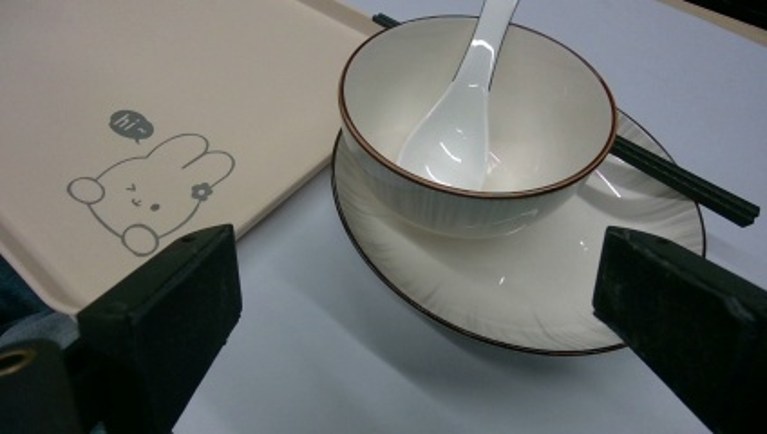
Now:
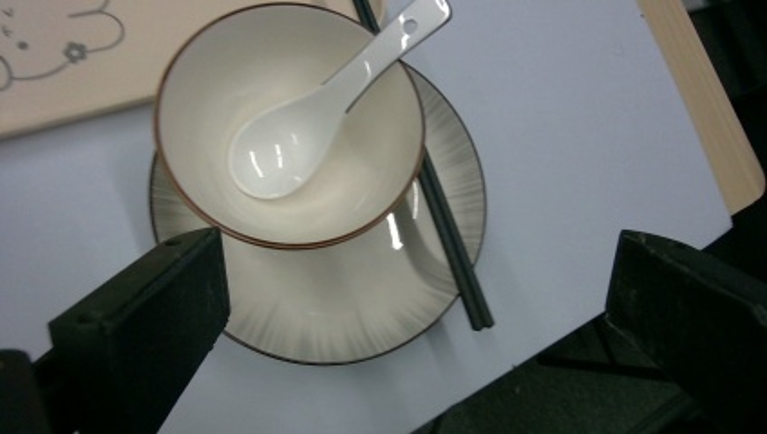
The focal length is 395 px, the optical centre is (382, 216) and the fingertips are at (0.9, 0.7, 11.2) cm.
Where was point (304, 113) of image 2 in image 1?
[449, 112]
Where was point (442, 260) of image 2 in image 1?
[641, 196]
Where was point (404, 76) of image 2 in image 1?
[524, 32]
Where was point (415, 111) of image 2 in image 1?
[556, 48]
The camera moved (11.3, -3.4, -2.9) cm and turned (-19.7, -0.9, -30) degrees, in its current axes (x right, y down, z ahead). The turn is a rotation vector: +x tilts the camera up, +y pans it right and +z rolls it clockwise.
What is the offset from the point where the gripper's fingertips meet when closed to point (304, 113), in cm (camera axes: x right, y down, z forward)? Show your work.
In image 1: (449, 112)
Lens distortion: small
Without the rotation = (449, 112) rotated by (19.7, 0.9, 30) degrees = (553, 13)
Shift in x = 553 - 304 = 249 px
Pixels from centre = 553 - 382 = 171 px
Depth = (focal length · move right - pixels from centre · move ahead) / shift = (395 · 11.3 - 171 · (-2.9)) / 249 = (4463.5 - (-495.9)) / 249 = 4959.4 / 249 = 19.9 cm
Right of the camera = (x - centre x) · depth / focal length = (304 - 382) · 19.9 / 395 = -3.9 cm
Down from the camera = (y - centre y) · depth / focal length = (113 - 216) · 19.9 / 395 = -5.2 cm
Offset = (right, down, depth) - fingertips = (-3.9, -5.2, 19.9) - (0.9, 0.7, 11.2) = (-4.8, -5.9, 8.7) cm
Between the fingers? no
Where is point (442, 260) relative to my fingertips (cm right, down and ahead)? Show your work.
In image 1: (641, 196)
Lens distortion: small
Without the rotation = (641, 196) rotated by (19.7, 0.9, 30) degrees = (664, 201)
Shift in x = 664 - 442 = 222 px
Pixels from centre = 664 - 382 = 282 px
Depth = (focal length · move right - pixels from centre · move ahead) / shift = (395 · 11.3 - 282 · (-2.9)) / 222 = (4463.5 - (-817.8)) / 222 = 5281.3 / 222 = 23.8 cm
Right of the camera = (x - centre x) · depth / focal length = (442 - 382) · 23.8 / 395 = 3.6 cm
Down from the camera = (y - centre y) · depth / focal length = (260 - 216) · 23.8 / 395 = 2.7 cm
Offset = (right, down, depth) - fingertips = (3.6, 2.7, 23.8) - (0.9, 0.7, 11.2) = (2.7, 2.0, 12.6) cm
Between the fingers? no
